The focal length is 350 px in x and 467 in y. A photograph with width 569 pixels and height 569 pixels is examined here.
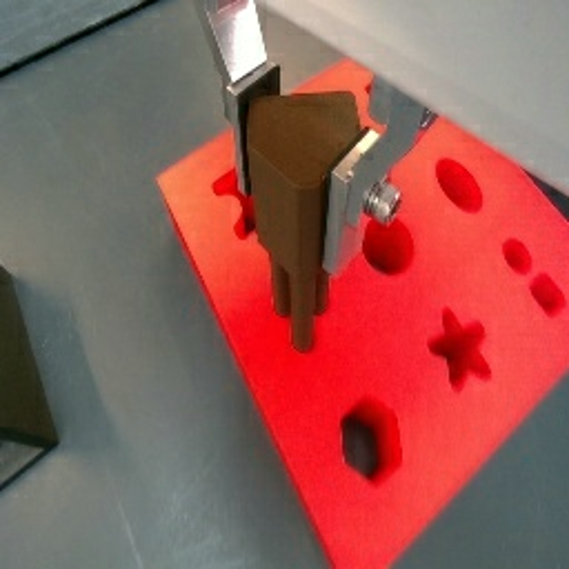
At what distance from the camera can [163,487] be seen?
0.23 m

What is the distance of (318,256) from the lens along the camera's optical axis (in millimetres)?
138

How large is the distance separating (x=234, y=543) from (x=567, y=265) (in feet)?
0.84

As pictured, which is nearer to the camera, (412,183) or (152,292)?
(412,183)

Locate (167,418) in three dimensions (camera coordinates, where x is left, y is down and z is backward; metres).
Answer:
(0.077, 0.070, -0.241)

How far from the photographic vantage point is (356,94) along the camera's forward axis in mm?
273

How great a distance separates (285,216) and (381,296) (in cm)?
11.5

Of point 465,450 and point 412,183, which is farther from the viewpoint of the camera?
point 412,183

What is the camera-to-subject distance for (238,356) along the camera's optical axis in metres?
0.20

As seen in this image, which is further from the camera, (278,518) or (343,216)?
(278,518)

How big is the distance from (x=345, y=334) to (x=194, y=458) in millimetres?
119

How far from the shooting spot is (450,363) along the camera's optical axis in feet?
0.77

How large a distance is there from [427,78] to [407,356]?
0.16 m

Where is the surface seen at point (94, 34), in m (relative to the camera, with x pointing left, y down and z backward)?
(0.196, -0.200, -0.366)

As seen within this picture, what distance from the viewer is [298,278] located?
146 mm

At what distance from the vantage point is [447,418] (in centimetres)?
19.4

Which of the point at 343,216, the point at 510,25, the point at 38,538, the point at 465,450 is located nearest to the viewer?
the point at 510,25

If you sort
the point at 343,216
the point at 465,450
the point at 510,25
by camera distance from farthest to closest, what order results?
the point at 465,450 > the point at 343,216 > the point at 510,25

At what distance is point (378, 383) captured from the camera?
201 mm

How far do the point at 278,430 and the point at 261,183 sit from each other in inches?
4.33

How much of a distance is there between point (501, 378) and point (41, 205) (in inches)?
14.21

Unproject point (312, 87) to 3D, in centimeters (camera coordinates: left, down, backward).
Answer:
(-2.7, -11.7, -27.4)

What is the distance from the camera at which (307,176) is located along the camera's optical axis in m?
0.11
